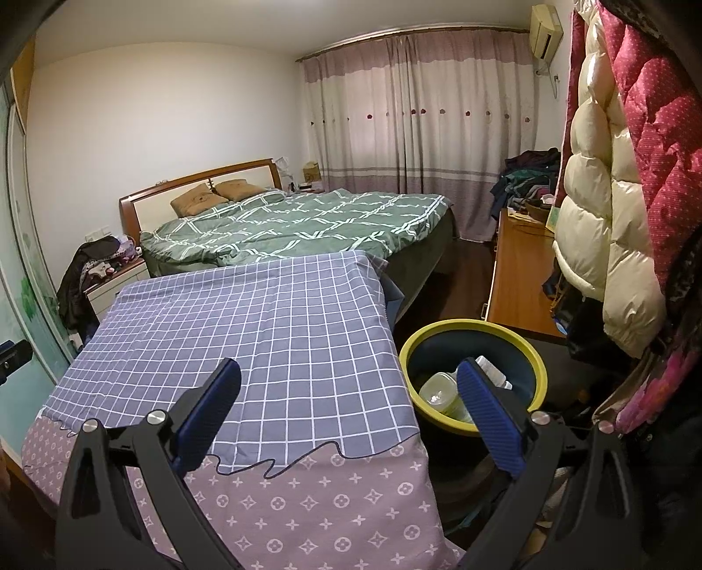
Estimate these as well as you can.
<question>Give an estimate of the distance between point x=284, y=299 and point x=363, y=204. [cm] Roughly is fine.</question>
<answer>163cm</answer>
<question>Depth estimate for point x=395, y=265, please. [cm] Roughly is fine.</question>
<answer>119cm</answer>
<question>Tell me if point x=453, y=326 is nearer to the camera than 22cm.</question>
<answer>no</answer>
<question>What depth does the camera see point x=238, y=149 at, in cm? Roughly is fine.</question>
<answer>256cm</answer>
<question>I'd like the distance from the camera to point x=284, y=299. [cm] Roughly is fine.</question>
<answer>46cm</answer>
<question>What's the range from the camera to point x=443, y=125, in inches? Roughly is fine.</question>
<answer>93in</answer>
